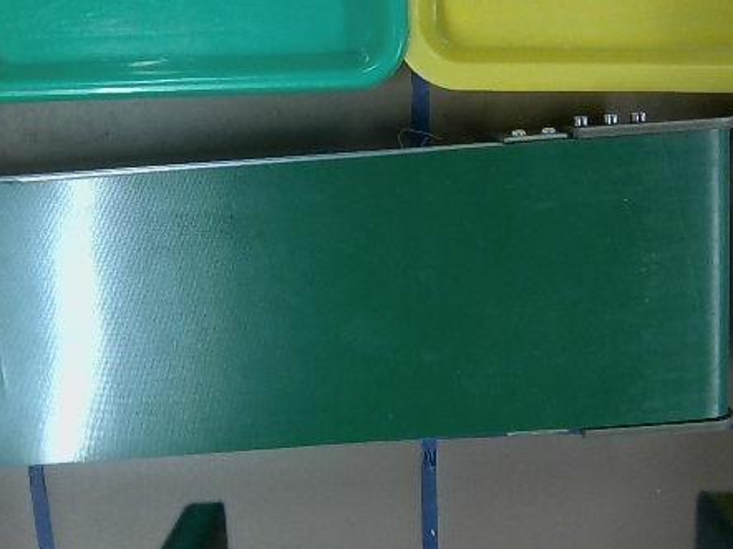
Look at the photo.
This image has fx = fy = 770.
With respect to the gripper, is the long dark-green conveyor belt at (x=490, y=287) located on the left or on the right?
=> right
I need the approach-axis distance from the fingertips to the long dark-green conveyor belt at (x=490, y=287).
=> 23.1 centimeters
